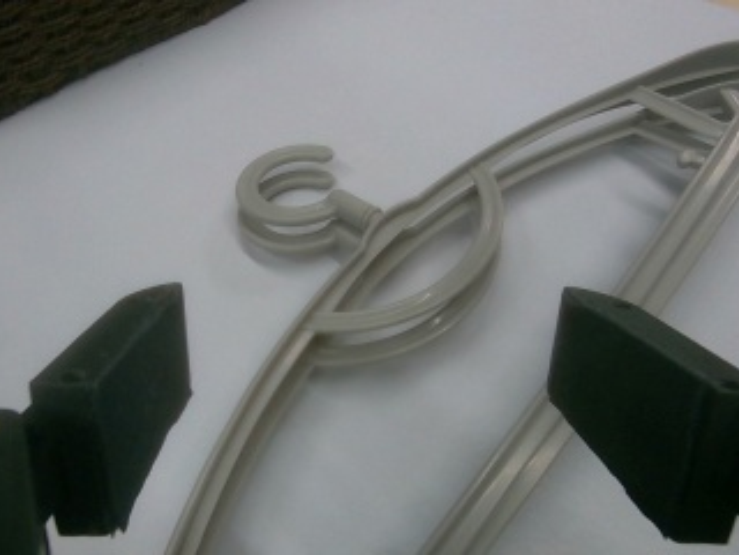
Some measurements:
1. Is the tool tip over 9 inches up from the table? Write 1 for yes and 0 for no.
0
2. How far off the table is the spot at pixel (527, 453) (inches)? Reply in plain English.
The spot at pixel (527, 453) is 0.9 inches above the table.
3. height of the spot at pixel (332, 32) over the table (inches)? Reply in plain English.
Measured up from the table, the spot at pixel (332, 32) is at 0.0 inches.
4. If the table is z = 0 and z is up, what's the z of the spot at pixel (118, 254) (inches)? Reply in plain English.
The spot at pixel (118, 254) is 0.0 inches above the table.
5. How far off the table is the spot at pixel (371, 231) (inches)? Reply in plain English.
The spot at pixel (371, 231) is 1.0 inches above the table.
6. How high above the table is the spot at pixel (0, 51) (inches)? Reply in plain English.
Relative to the table, the height of the spot at pixel (0, 51) is 1.6 inches.
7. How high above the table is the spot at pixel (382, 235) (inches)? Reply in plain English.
Relative to the table, the height of the spot at pixel (382, 235) is 0.9 inches.
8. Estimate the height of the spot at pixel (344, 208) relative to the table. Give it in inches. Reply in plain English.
Relative to the table, the height of the spot at pixel (344, 208) is 0.9 inches.
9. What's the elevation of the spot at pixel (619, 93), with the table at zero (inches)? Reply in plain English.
The spot at pixel (619, 93) is 1.0 inches above the table.
